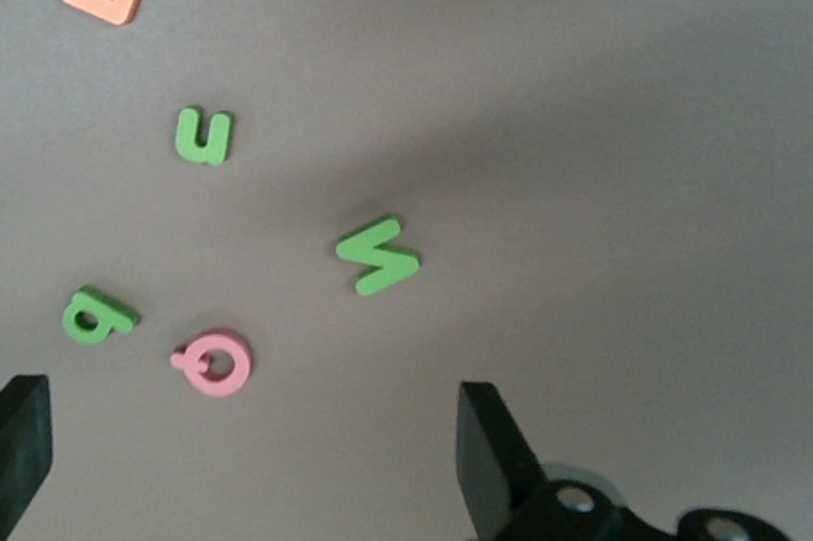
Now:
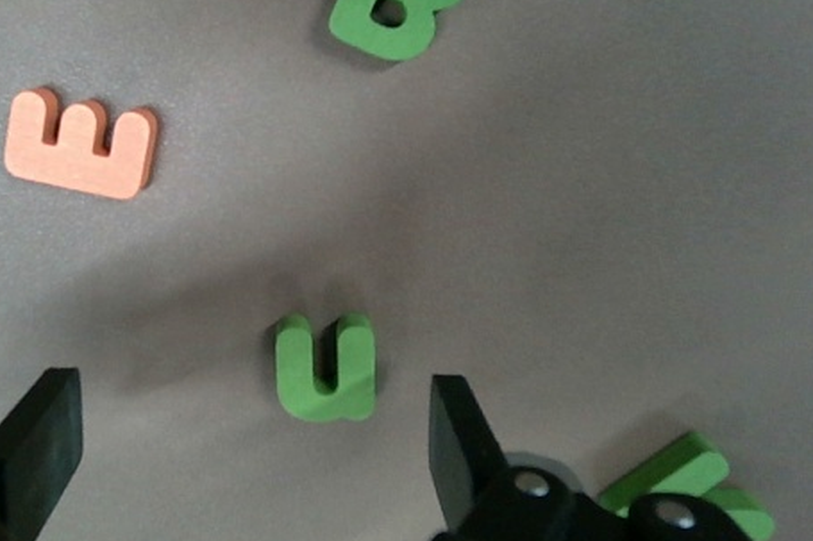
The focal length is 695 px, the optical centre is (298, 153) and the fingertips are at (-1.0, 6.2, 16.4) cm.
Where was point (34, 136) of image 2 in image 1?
out of view
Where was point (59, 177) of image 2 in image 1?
[86, 6]
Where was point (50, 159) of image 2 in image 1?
out of view
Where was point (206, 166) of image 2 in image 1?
[161, 17]
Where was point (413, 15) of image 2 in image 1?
out of view
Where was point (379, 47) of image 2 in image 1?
out of view
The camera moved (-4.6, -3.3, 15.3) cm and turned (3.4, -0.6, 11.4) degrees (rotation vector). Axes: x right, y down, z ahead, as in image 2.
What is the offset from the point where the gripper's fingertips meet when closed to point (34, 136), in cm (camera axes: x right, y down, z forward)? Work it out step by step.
Match in image 1: out of view, so can't triangulate
Depth by eye ≈ 15.3 cm
Right of the camera = (x - centre x) · depth / focal length = (34 - 298) · 15.3 / 695 = -5.8 cm
Down from the camera = (y - centre y) · depth / focal length = (136 - 153) · 15.3 / 695 = -0.4 cm
From the fingertips = (right, down, depth) - fingertips = (-5.8, -0.4, 15.3) - (-1.0, 6.2, 16.4) = (-4.8, -6.6, -1.1) cm
Is that point where the fingertips would close? no
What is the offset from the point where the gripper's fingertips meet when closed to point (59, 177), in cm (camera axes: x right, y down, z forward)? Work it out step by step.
Match in image 1: (86, 6)
Lens distortion: small
With the camera's turn undone = (86, 6) rotated by (-3.4, 0.6, -11.4) degrees = (75, 92)
Parallax in y = 92 - 177 = -85 px
Pixels from centre = 92 - 153 = -61 px
Depth = (focal length · move down - pixels from centre · move ahead) / parallax = (695 · (-3.3) - (-61) · 15.3) / (-85) = (-2293.5 - (-933.3)) / (-85) = -1360.2 / (-85) = 16.0 cm
Right of the camera = (x - centre x) · depth / focal length = (59 - 298) · 16.0 / 695 = -5.5 cm
Down from the camera = (y - centre y) · depth / focal length = (177 - 153) · 16.0 / 695 = 0.6 cm
From the fingertips = (right, down, depth) - fingertips = (-5.5, 0.6, 16.0) - (-1.0, 6.2, 16.4) = (-4.5, -5.6, -0.4) cm
Is that point where the fingertips would close? no
